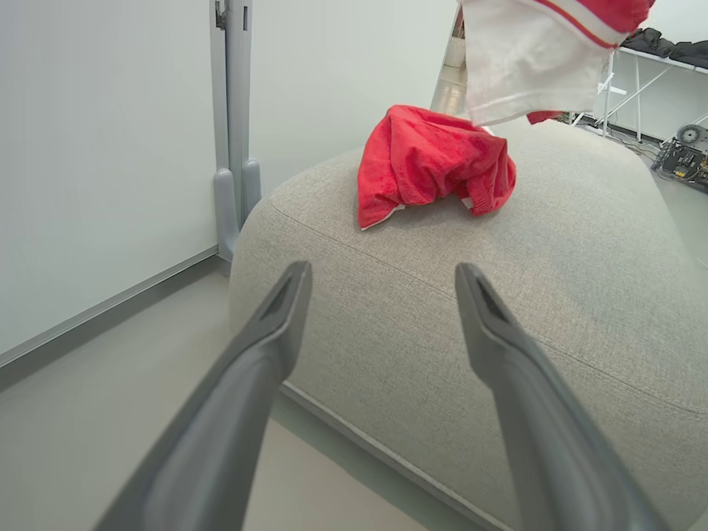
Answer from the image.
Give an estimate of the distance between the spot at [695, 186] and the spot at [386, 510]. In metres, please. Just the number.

2.898

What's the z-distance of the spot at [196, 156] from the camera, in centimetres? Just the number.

61.6

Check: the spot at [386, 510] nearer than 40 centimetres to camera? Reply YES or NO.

NO

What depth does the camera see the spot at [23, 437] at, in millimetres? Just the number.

476

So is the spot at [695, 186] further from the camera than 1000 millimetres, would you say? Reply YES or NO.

YES

